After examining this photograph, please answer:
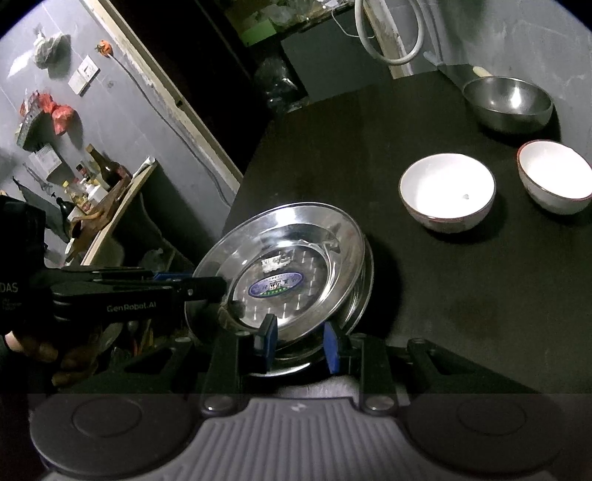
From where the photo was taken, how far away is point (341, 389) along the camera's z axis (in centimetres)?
16.3

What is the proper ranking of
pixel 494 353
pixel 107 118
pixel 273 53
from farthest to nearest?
1. pixel 273 53
2. pixel 107 118
3. pixel 494 353

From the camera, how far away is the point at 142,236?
3.497ft

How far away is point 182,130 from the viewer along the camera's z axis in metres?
0.83

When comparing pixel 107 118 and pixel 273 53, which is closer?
pixel 107 118

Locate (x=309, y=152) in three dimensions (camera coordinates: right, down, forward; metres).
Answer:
(0.014, -0.155, 0.395)

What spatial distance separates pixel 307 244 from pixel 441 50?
666 mm

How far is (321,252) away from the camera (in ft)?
0.66

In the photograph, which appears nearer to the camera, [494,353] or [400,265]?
[494,353]

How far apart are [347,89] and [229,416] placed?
120.9cm

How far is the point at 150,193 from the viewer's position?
1.02 meters

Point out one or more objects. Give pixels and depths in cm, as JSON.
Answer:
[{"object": "top plate", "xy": [292, 259], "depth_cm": 21.3}, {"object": "steel bowl", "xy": [507, 98], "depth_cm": 23.0}]

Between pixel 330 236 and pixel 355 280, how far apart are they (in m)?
0.05

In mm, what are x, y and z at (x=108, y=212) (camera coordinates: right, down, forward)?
(-646, -141, 749)

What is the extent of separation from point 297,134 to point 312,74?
0.73m

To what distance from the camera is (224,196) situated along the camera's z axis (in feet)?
3.50

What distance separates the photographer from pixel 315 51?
866 mm

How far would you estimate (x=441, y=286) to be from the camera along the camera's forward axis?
0.19m
